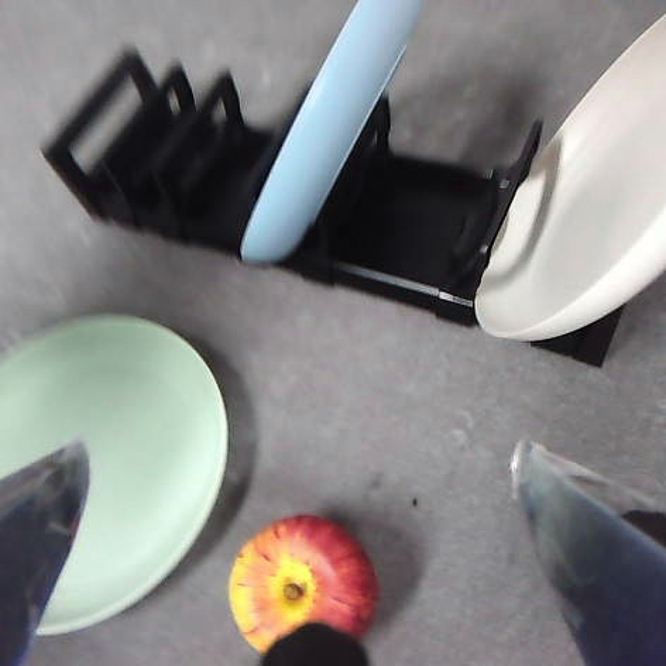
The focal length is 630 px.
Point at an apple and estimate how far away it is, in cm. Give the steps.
Pixel: (301, 572)
Edge pixels: (229, 592), (373, 568)
Size in the image = √((373 - 229)² + (592 - 568)²) = 146 px
Actual size ≈ 6.9 cm
Distance from the camera = focal length · actual size / size in the image = 630 · 6.9 / 146 = 29.8 cm
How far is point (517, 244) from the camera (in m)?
0.407
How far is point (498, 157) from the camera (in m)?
0.470
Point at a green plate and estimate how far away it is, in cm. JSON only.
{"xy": [113, 381], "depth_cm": 43.4}
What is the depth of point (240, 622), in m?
0.299
